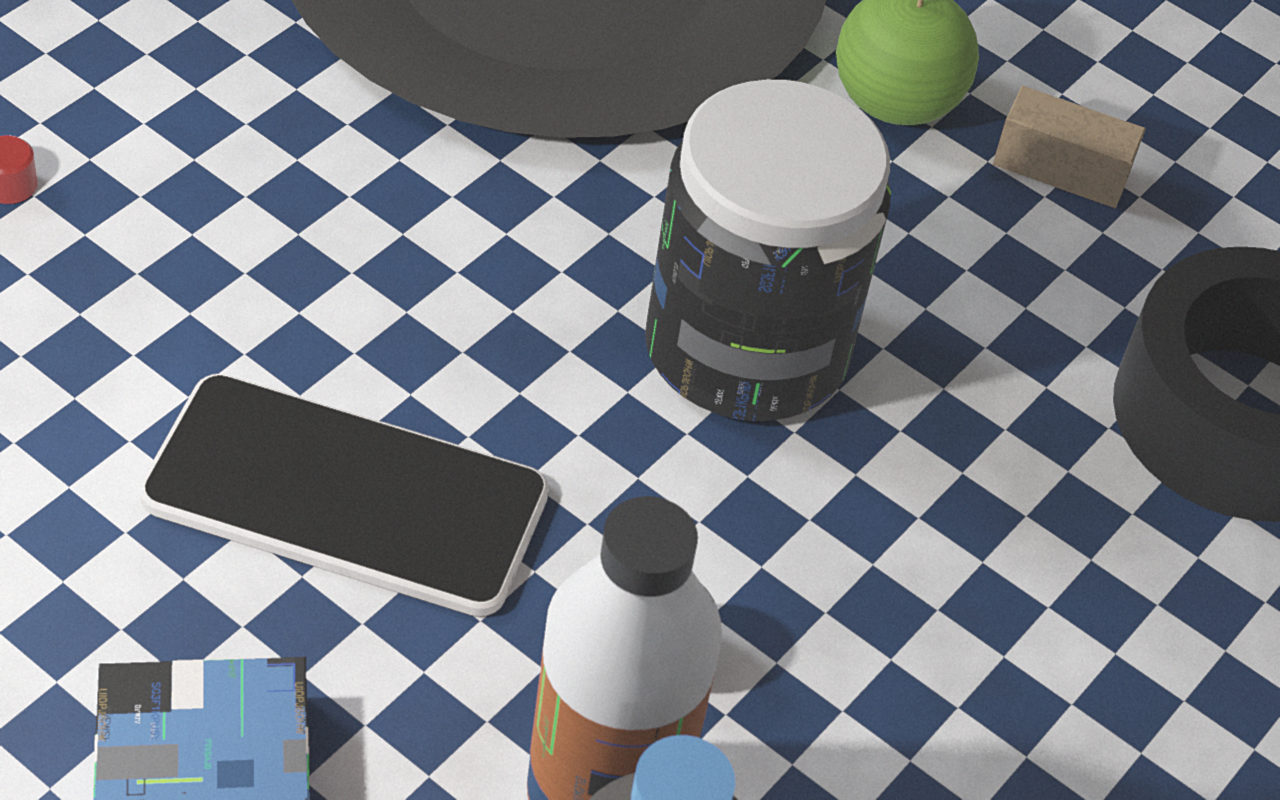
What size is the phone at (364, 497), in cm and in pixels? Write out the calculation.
Real size ≈ 15.1 cm
Edges: (167, 436), (525, 548)
Size in pixels = sqrt((525 - 167)^2 + (548 - 436)^2) = 375 px
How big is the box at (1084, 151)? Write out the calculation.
Real size ≈ 6.0 cm
Edges: (1005, 124), (1130, 168)
Size in pixels = sqrt((1130 - 1005)^2 + (168 - 124)^2) = 133 px
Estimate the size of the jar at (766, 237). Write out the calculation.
Real size ≈ 14.1 cm
Edges: (721, 414), (806, 84)
Size in pixels = sqrt((806 - 721)^2 + (414 - 84)^2) = 341 px
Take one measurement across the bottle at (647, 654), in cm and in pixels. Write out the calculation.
Real size ≈ 5.7 cm
Edges: (544, 642), (716, 663)
Size in pixels = sqrt((716 - 544)^2 + (663 - 642)^2) = 173 px
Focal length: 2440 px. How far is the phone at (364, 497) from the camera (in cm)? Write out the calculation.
Distance = focal length * real size / size in pixels = 2440 * 15.1 / 375 = 98.3 cm
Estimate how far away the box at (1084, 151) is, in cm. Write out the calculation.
Distance = focal length * real size / size in pixels = 2440 * 6.0 / 133 = 110.1 cm
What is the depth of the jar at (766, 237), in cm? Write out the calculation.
Distance = focal length * real size / size in pixels = 2440 * 14.1 / 341 = 100.9 cm
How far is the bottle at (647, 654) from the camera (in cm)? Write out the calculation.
Distance = focal length * real size / size in pixels = 2440 * 5.7 / 173 = 80.4 cm
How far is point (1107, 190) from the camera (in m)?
1.118
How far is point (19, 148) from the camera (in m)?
1.051
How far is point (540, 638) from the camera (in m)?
0.943
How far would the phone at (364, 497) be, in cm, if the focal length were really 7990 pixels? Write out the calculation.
Distance = focal length * real size / size in pixels = 7990 * 15.1 / 375 = 321.7 cm
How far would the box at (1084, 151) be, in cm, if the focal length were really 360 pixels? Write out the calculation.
Distance = focal length * real size / size in pixels = 360 * 6.0 / 133 = 16.2 cm
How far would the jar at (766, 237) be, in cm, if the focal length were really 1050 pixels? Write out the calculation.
Distance = focal length * real size / size in pixels = 1050 * 14.1 / 341 = 43.4 cm
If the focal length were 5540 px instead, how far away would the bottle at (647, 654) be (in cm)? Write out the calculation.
Distance = focal length * real size / size in pixels = 5540 * 5.7 / 173 = 182.5 cm
